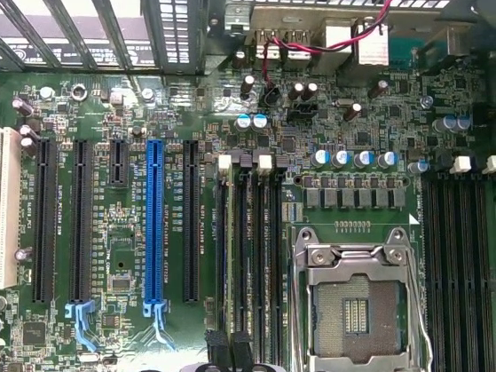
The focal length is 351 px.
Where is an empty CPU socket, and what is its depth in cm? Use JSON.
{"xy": [354, 307], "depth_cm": 20.3}
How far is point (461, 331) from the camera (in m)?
0.206
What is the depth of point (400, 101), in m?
0.217
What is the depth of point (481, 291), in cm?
20.7
